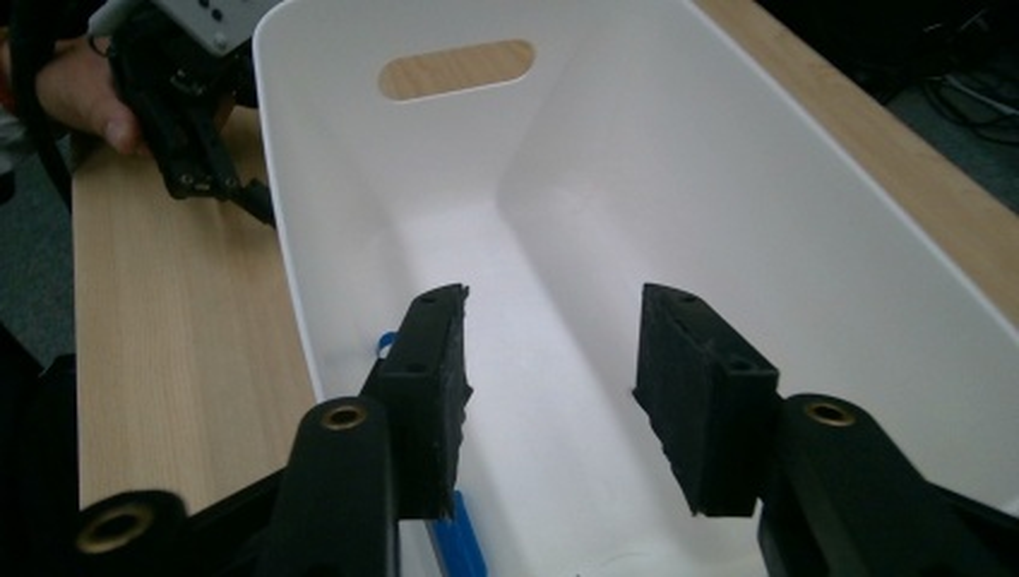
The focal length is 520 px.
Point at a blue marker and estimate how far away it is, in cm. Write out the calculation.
Position in the image: (460, 544)
Edge pixels: (435, 545), (474, 532)
Apparent span = sqrt((474 - 435)^2 + (545 - 532)^2) = 41 px
Physical span: about 1.8 cm
Distance from the camera = focal length * physical span / apparent span = 520 * 1.8 / 41 = 22.8 cm
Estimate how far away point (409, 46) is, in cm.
24.2
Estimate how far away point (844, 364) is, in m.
0.20
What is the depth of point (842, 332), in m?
0.20
